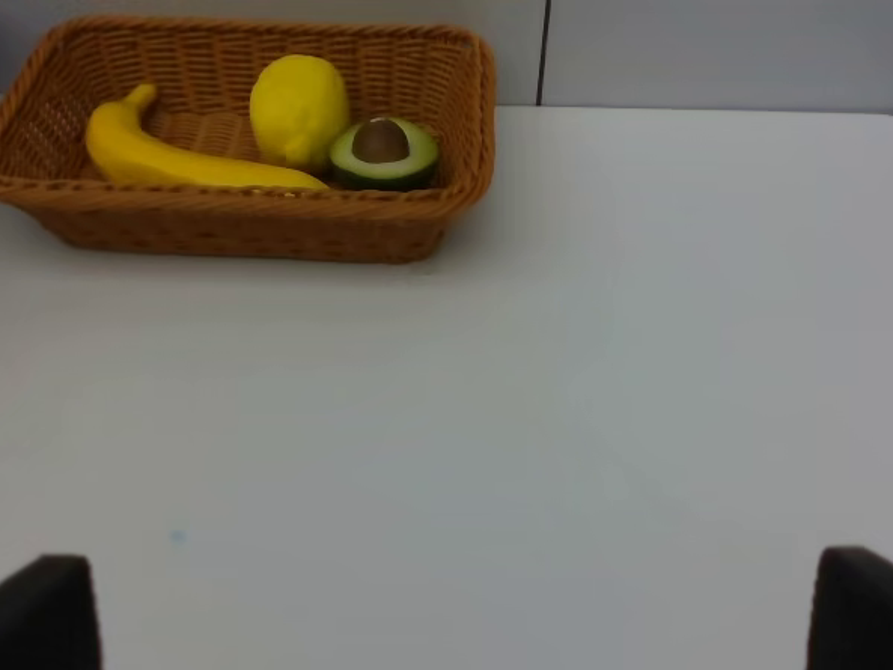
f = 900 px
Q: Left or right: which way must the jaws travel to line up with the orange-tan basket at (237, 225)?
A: Left.
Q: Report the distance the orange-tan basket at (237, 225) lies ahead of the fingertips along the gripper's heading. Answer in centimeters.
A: 40.7 cm.
